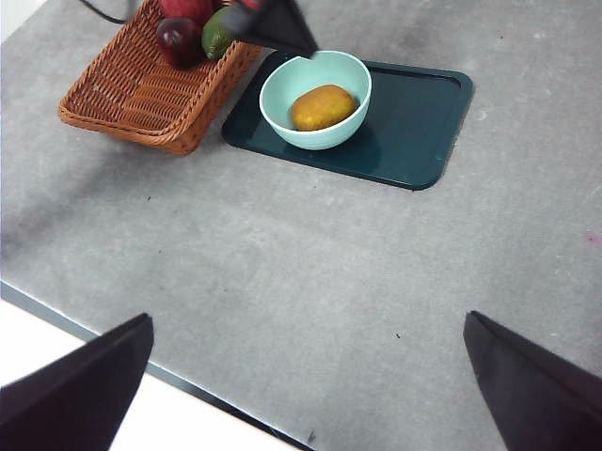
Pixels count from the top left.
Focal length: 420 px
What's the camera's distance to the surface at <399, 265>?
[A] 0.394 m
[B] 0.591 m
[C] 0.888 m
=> [A] 0.394 m
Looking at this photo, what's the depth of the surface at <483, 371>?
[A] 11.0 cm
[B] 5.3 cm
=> [A] 11.0 cm
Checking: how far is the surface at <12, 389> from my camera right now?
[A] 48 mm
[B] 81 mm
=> [B] 81 mm
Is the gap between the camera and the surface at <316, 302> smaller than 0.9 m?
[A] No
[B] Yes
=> [B] Yes
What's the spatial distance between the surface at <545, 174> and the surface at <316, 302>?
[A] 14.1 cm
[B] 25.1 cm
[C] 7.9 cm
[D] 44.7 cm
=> [B] 25.1 cm
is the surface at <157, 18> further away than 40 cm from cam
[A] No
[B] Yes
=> [B] Yes
